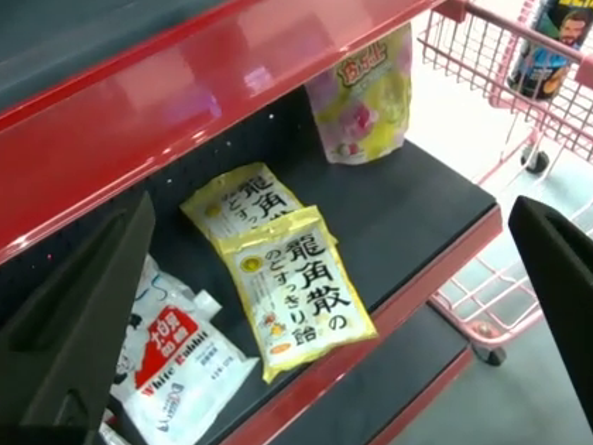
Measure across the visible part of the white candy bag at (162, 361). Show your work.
Physical span ≈ 14.5 cm
Edges: (125, 412), (211, 298)
Span in pixels = √((211 - 125)² + (412 - 298)²) = 143 px
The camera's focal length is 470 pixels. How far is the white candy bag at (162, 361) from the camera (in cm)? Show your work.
Distance from the camera = focal length · physical span / span in pixels = 470 · 14.5 / 143 = 47.7 cm
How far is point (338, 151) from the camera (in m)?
0.660
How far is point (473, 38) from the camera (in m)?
0.555
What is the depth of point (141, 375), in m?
0.481
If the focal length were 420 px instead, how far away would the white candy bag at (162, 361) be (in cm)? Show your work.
Distance from the camera = focal length · physical span / span in pixels = 420 · 14.5 / 143 = 42.6 cm
